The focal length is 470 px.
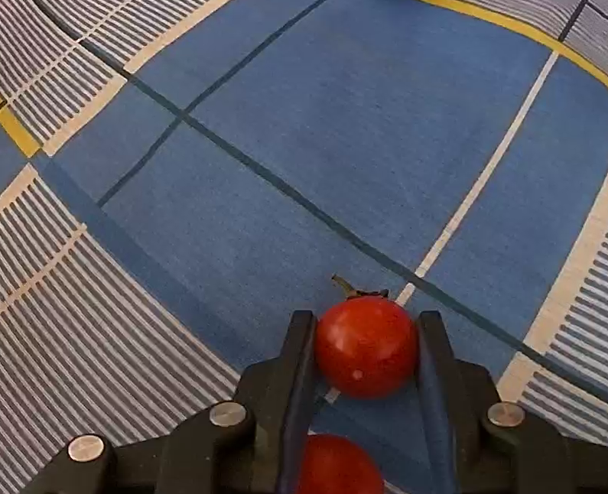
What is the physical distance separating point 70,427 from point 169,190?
0.081 metres

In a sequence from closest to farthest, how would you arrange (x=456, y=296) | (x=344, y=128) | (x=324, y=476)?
(x=324, y=476)
(x=456, y=296)
(x=344, y=128)

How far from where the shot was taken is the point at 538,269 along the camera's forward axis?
0.127m

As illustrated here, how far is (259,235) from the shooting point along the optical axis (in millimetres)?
140

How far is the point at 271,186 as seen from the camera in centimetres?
14.6

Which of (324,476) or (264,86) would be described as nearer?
(324,476)

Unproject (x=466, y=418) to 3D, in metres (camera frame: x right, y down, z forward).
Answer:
(0.028, 0.031, 0.077)

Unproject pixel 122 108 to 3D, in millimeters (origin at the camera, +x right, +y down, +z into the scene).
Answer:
(-70, -50, 163)

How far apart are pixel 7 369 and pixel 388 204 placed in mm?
135

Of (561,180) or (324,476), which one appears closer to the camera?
(324,476)

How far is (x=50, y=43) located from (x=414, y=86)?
0.536 ft

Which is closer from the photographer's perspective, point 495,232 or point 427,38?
point 495,232

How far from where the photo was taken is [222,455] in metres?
0.074

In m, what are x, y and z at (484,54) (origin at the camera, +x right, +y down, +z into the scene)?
(0.067, -0.072, 0.156)

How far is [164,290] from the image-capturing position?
0.136 metres

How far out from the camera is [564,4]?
0.535 feet

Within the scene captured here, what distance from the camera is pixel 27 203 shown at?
0.150 metres

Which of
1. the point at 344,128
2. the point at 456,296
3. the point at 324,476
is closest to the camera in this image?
the point at 324,476

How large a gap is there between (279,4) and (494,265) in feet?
0.441

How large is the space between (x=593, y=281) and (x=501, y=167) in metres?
0.047

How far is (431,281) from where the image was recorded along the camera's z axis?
131mm

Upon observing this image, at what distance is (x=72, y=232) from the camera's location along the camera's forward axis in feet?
0.475
